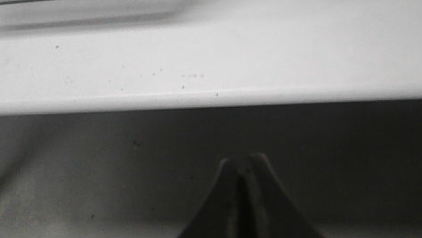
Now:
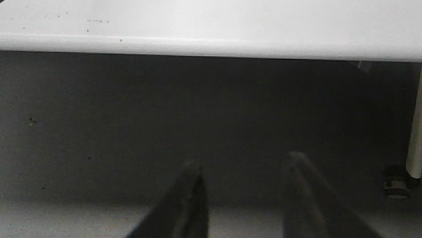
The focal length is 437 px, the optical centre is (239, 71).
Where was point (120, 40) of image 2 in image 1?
[215, 94]
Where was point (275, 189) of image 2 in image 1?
[384, 206]
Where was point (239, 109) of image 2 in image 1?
[336, 121]
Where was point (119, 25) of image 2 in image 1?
[213, 78]
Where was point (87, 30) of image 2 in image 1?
[182, 87]
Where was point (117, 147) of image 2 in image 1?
[216, 167]
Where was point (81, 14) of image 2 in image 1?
[175, 70]
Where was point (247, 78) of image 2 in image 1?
hidden
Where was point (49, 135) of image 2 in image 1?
[153, 157]
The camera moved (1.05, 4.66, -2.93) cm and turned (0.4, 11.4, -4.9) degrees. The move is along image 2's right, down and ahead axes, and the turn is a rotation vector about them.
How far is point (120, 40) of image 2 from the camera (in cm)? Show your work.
Same point in image 1: (215, 94)
Lens distortion: small
With the camera's turn undone = (215, 94) rotated by (-0.4, -11.4, 4.9) degrees = (124, 92)
Shift in y = 92 - 40 = 52 px
Pixels from centre = 92 - 71 = 21 px
Depth = (focal length · move down - pixels from centre · move ahead) / shift = (437 · 4.66 - 21 · (-2.93)) / 52 = (2036.42 - (-61.53)) / 52 = 2097.95 / 52 = 40.3 cm
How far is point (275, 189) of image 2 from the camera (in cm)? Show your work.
Same point in image 1: (384, 206)
Lens distortion: small
With the camera's turn undone = (384, 206) rotated by (-0.4, -11.4, 4.9) degrees = (281, 211)
Shift in y = 211 - 189 = 22 px
Pixels from centre = 211 - 71 = 140 px
Depth = (focal length · move down - pixels from centre · move ahead) / shift = (437 · 4.66 - 140 · (-2.93)) / 22 = (2036.42 - (-410.2)) / 22 = 2446.62 / 22 = 111.2 cm
